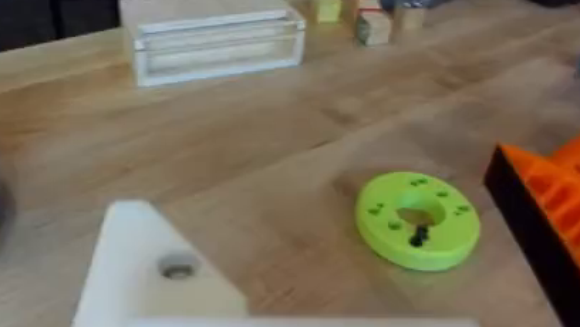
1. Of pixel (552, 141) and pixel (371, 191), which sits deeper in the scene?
Pixel (552, 141)
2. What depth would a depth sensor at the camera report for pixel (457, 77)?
59.6cm
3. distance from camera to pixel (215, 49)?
55.4cm
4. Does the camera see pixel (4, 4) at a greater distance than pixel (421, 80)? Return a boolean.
True
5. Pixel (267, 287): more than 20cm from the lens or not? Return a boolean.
True
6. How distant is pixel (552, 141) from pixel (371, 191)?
22.0cm
